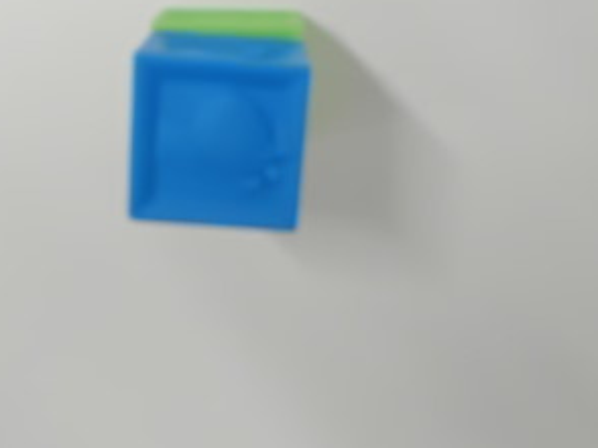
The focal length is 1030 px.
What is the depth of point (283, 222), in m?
0.33
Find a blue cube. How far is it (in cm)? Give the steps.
Location: (220, 104)
Opposite edges: (211, 222), (225, 35)
Size in pixels = sqrt((225 - 211)**2 + (222 - 35)**2) = 188 px
Actual size ~ 6.3 cm
Depth = focal length * actual size / size in pixels = 1030 * 6.3 / 188 = 34.5 cm
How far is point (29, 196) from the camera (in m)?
0.43
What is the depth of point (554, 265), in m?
0.44
